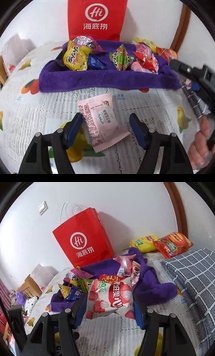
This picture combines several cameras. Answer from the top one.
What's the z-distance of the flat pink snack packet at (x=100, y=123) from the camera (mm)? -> 116 millimeters.
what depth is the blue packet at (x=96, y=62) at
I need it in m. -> 0.154 meters.
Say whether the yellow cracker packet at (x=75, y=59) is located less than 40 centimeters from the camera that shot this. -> Yes.
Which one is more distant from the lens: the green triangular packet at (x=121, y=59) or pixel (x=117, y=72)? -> The green triangular packet at (x=121, y=59).
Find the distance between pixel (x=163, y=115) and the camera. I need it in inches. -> 5.4 inches.
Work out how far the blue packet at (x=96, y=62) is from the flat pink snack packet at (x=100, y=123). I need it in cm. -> 11.3 centimeters.
